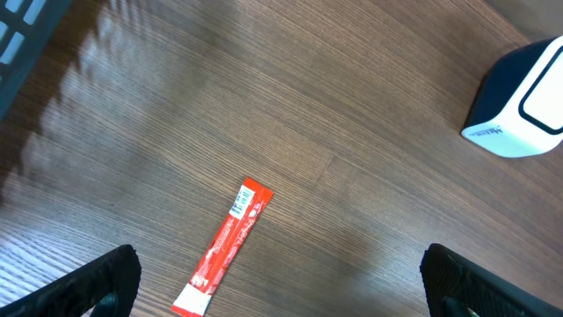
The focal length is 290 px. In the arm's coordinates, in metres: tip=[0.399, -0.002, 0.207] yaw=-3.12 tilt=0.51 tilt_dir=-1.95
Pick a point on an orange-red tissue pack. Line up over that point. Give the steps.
Orange-red tissue pack: pixel (255, 195)
Going straight down, the gripper lands at: (237, 192)
Error right in the image ≈ 0.019 m
Error up in the image ≈ -0.003 m
Image right, in the arm's axes = (cos(yaw), sin(yaw)) = (cos(-3.12), sin(-3.12)) = (-1.000, -0.022)
Image up, in the arm's axes = (-sin(yaw), cos(yaw)) = (0.022, -1.000)
Move = error right × image right + error up × image up = 0.019 × (-1.000, -0.022) + (-0.003) × (0.022, -1.000) = (-0.019, 0.003) m
Target = tip + move = (0.399, -0.002) + (-0.019, 0.003) = (0.380, 0.001) m
Length of the move = √((-0.019)² + 0.003²) = 0.019 m
Lined up already (within 0.02 m)? 0.019 < 0.02, so yes
